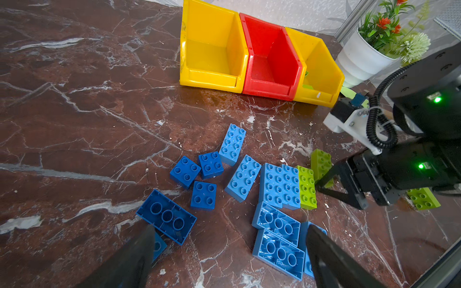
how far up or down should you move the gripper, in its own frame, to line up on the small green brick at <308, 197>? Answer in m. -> 0.11 m down
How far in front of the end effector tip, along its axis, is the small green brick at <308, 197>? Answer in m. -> 0.14 m
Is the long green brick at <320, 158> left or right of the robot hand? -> right
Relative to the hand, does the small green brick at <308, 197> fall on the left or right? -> right
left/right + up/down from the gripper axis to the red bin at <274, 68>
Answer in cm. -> 12 cm to the right, 6 cm up
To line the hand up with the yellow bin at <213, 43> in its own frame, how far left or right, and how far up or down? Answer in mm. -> 35 mm to the left, 115 mm up
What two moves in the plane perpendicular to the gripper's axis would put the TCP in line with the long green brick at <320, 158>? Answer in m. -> 0.18 m to the right, 0.08 m down
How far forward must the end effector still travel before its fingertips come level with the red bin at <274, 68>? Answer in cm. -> 39 cm
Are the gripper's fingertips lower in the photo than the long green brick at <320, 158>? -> yes
